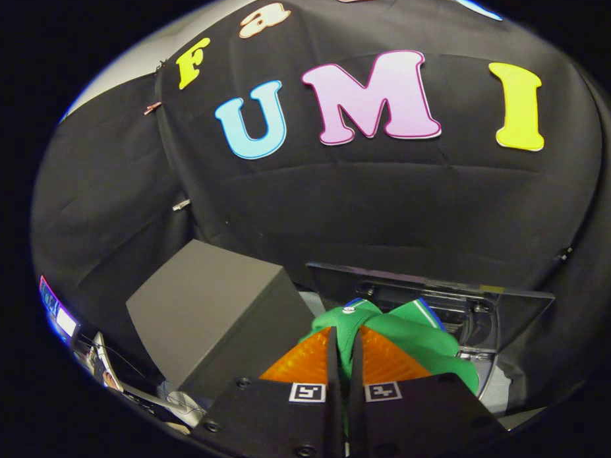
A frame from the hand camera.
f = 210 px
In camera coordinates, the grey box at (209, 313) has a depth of 299 millimeters.
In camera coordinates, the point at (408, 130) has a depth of 518 millimeters.
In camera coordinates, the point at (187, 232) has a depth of 1105 millimeters.
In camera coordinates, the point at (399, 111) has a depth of 490 millimeters.
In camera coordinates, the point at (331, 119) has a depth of 602 millimeters.
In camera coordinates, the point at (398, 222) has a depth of 745 millimeters.
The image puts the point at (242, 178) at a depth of 962 millimeters.
